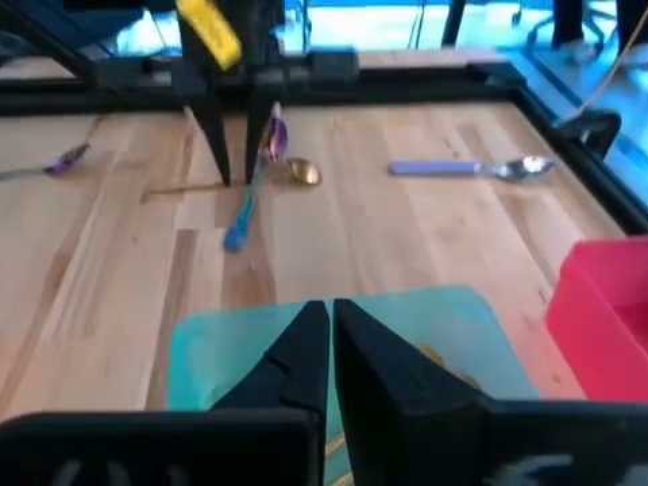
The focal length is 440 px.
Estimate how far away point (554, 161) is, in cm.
46.6
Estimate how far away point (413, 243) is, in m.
0.39
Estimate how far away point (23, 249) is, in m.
0.39
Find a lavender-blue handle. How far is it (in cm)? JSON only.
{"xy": [434, 168], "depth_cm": 46.6}
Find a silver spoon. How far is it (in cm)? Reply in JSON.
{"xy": [524, 169], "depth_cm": 45.8}
